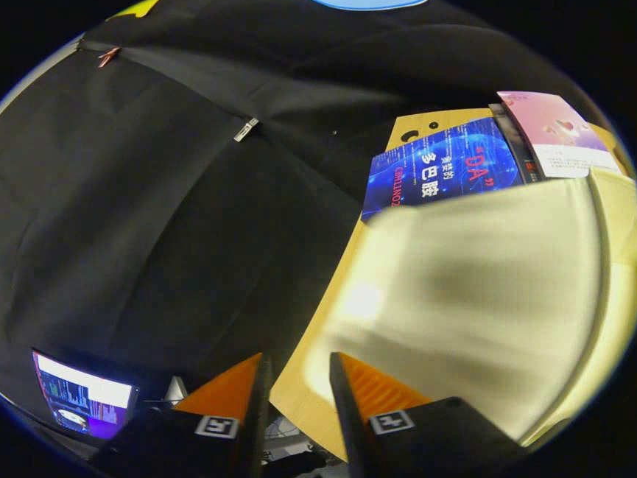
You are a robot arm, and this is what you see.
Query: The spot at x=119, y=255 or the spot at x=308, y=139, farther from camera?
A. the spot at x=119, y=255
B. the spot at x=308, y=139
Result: B. the spot at x=308, y=139
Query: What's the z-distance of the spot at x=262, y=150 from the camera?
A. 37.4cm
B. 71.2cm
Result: B. 71.2cm
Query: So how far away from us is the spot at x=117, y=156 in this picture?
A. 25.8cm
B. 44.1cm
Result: B. 44.1cm
